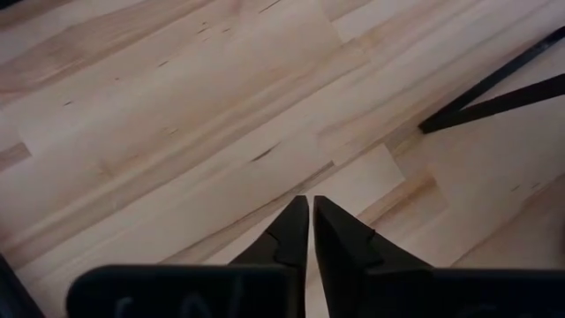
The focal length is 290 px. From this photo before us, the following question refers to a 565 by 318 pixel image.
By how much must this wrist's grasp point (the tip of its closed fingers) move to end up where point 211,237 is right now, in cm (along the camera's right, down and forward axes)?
(-7.0, 4.2, 12.4)

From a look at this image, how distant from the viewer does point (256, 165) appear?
0.797 ft

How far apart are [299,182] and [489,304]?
0.698 feet

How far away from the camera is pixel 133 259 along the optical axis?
22.3 centimetres

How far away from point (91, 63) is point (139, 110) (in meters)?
0.052

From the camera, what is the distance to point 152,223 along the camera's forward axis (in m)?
0.227

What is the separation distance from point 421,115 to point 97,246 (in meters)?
0.301

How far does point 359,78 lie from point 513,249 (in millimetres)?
228

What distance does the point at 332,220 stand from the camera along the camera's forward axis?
0.083m

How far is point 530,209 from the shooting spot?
0.286 metres

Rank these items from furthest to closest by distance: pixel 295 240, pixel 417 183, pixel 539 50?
pixel 539 50 > pixel 417 183 > pixel 295 240

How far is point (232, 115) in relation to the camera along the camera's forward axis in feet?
0.793

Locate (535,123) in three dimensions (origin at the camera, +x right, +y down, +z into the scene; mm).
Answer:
(258, -40, 291)

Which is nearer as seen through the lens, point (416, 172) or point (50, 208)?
point (50, 208)

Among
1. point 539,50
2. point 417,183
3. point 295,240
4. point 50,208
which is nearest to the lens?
point 295,240

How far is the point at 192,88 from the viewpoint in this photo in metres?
0.237

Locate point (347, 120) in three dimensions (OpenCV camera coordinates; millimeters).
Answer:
(57, -38, 258)

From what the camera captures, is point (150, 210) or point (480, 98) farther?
point (480, 98)

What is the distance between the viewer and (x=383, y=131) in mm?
264

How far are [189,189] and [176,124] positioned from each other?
5.4 cm

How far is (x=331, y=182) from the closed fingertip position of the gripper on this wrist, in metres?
0.147

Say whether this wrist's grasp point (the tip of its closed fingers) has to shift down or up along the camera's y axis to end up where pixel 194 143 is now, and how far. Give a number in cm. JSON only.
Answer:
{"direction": "up", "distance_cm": 3.4}

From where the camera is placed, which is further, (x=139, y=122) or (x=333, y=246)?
(x=139, y=122)

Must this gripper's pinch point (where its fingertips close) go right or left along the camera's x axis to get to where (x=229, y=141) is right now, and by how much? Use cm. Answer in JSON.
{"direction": "left", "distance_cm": 5.6}

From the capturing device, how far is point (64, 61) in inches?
8.73

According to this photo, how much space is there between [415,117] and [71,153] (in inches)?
11.65

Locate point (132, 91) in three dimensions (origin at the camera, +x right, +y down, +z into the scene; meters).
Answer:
(-0.122, -0.057, 0.229)
